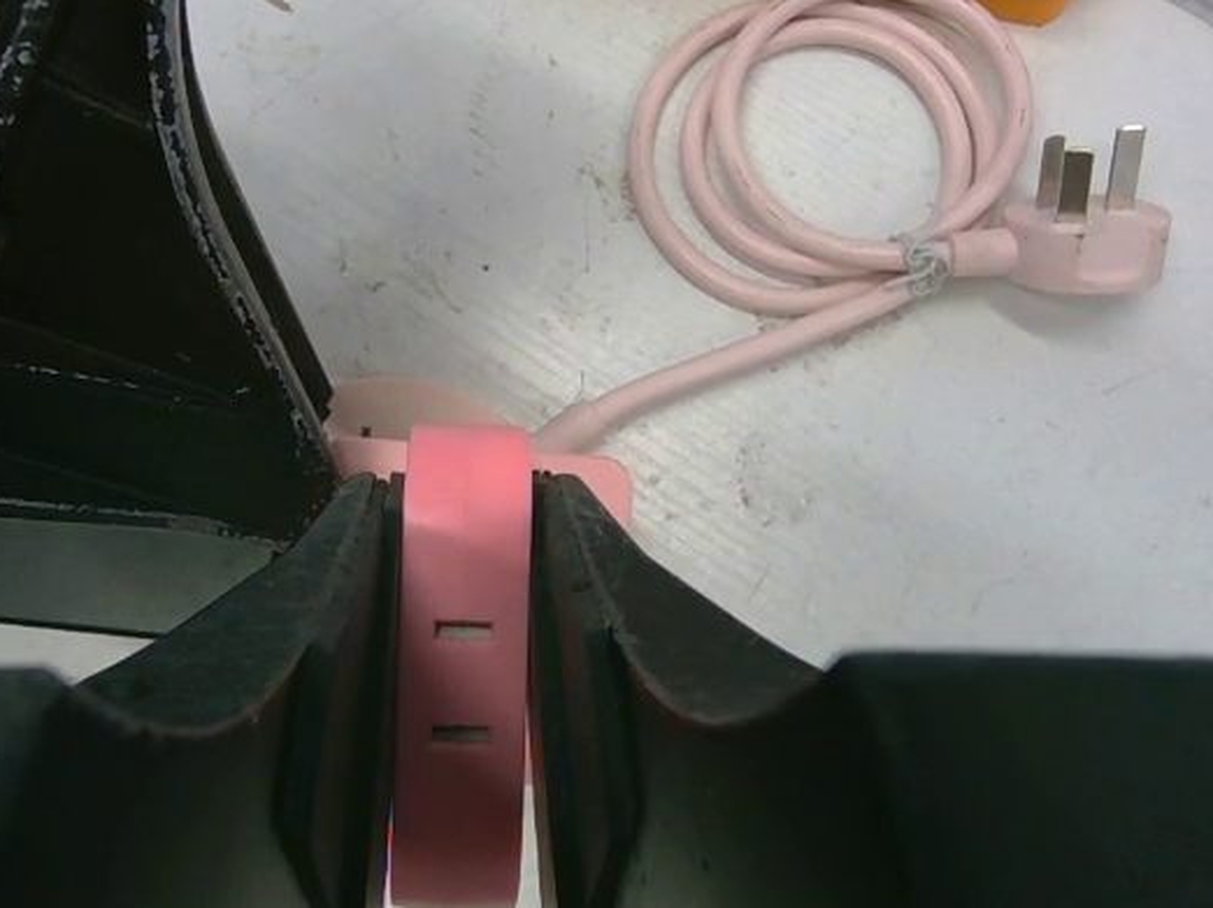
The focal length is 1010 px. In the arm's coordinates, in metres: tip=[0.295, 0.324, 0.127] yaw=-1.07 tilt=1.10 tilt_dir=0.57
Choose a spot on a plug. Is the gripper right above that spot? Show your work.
Plug: at (1093, 240)
Going straight down, the gripper lands at: (460, 490)
Offset right in the image: about 0.135 m
Offset up in the image: about 0.066 m
Image right, in the arm's axes = (cos(yaw), sin(yaw)) = (cos(-1.07), sin(-1.07)) = (0.480, -0.877)
Image up, in the arm's axes = (-sin(yaw), cos(yaw)) = (0.877, 0.480)
Move = offset right * image right + offset up * image up = 0.135 * (0.480, -0.877) + 0.066 * (0.877, 0.480) = (0.123, -0.087) m
Target = tip + move = (0.295, 0.324) + (0.123, -0.087) = (0.418, 0.237) m
Length of the move = sqrt(0.123^2 + (-0.087)^2) = 0.151 m
Lined up (within 0.02 m)? 0.151 >= 0.02, so no
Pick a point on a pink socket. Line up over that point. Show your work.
Pink socket: at (470, 467)
Going straight down, the gripper lands at: (460, 490)
Offset right in the image: about 0.005 m
Offset up in the image: about 0.001 m
Image right, in the arm's axes = (cos(yaw), sin(yaw)) = (cos(-1.07), sin(-1.07)) = (0.480, -0.877)
Image up, in the arm's axes = (-sin(yaw), cos(yaw)) = (0.877, 0.480)
Move = offset right * image right + offset up * image up = 0.005 * (0.480, -0.877) + 0.001 * (0.877, 0.480) = (0.003, -0.004) m
Target = tip + move = (0.295, 0.324) + (0.003, -0.004) = (0.298, 0.320) m
Length of the move = sqrt(0.003^2 + (-0.004)^2) = 0.005 m
Lined up to begin with (within 0.02 m)? 0.005 < 0.02, so yes
